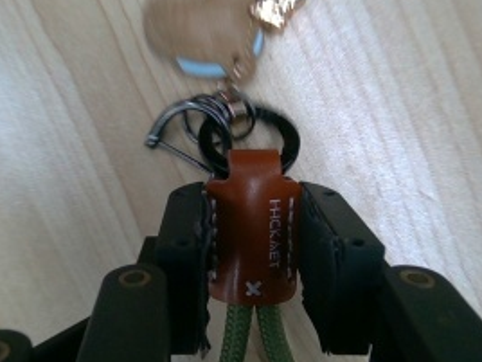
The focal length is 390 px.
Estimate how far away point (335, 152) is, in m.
0.117
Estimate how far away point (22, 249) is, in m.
0.127
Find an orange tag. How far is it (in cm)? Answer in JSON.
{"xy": [254, 197], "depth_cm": 8.4}
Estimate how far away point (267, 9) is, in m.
0.112
